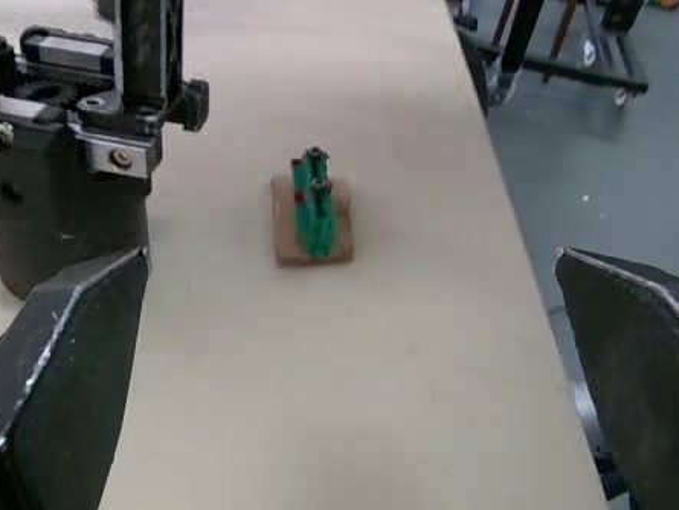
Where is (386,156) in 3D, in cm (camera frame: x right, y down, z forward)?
(2.0, -4.4, 26.9)

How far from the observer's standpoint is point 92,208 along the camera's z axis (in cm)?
15.6

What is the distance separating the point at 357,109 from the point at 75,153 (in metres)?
0.18

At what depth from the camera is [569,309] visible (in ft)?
0.34

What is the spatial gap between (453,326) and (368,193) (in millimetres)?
73

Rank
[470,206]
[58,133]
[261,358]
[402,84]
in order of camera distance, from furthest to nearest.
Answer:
[402,84] > [470,206] > [261,358] > [58,133]

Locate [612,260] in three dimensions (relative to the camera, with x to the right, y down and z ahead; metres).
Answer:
(0.042, 0.001, 0.095)

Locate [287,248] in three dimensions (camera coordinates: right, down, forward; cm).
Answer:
(-1.8, -0.2, 20.9)

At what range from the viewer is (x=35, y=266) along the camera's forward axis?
0.17 m

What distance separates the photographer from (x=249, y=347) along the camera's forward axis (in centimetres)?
17.9

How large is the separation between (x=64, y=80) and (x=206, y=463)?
111mm

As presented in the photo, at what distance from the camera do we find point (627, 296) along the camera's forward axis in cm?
8.3

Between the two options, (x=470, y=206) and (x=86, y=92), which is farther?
(x=470, y=206)

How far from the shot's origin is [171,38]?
144mm

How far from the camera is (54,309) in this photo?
7.0 centimetres

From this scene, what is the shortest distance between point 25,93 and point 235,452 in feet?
0.36

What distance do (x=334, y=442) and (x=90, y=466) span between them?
94 millimetres

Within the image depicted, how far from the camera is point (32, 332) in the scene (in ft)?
0.22

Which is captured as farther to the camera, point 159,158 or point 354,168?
point 354,168

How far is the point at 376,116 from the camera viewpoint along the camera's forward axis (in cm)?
29.6

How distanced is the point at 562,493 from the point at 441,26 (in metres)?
0.32

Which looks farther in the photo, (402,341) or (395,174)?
(395,174)

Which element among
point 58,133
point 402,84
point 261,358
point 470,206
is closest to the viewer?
point 58,133
